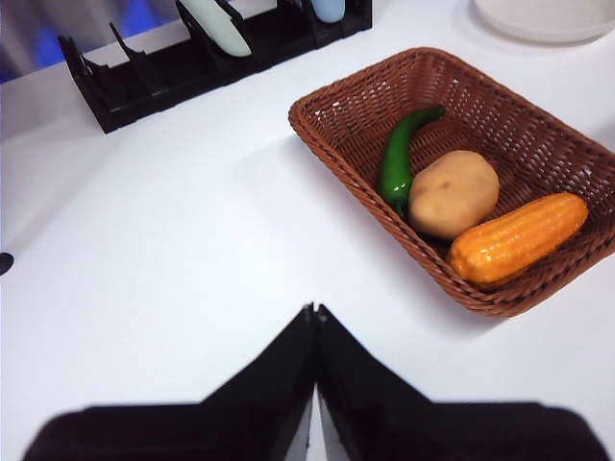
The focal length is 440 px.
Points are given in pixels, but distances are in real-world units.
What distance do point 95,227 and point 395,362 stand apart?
32.9cm

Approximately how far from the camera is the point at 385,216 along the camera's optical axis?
34.1 cm

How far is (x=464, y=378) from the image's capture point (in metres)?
0.32

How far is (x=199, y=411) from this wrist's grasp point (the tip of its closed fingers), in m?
0.08

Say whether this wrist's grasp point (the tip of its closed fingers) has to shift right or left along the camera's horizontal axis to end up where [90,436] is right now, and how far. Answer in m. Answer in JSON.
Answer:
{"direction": "left", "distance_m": 0.027}

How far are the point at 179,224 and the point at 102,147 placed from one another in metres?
0.18

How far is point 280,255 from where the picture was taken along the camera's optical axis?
1.342 feet

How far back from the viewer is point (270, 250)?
41.4 cm

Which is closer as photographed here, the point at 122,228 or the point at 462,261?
the point at 462,261

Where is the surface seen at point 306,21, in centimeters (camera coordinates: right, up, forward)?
(-1.2, 30.1, 62.9)

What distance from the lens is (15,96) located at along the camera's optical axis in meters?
0.62

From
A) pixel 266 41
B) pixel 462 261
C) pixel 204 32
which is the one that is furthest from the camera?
pixel 266 41

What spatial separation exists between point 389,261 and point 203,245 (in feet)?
0.59

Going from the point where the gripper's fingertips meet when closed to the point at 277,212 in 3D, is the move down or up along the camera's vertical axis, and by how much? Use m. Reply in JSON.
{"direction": "up", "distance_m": 0.046}

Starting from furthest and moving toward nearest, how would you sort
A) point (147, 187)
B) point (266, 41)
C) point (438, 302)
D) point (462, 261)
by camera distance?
point (266, 41)
point (147, 187)
point (438, 302)
point (462, 261)

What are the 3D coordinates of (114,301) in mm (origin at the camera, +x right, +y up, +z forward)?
(-180, -63, 396)

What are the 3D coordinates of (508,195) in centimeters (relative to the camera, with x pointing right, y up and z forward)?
(18.1, 3.3, 40.9)

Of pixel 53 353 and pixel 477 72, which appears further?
pixel 477 72

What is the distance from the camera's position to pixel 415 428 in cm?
5.3

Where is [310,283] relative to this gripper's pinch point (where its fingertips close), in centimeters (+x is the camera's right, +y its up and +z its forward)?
(-0.3, -2.0, 25.5)

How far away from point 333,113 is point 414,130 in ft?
0.28

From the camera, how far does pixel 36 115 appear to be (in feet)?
1.93

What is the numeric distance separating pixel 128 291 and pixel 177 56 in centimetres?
36.5

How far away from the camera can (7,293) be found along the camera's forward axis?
0.41 meters

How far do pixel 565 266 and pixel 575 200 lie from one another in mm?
79

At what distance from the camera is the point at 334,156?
0.39 m
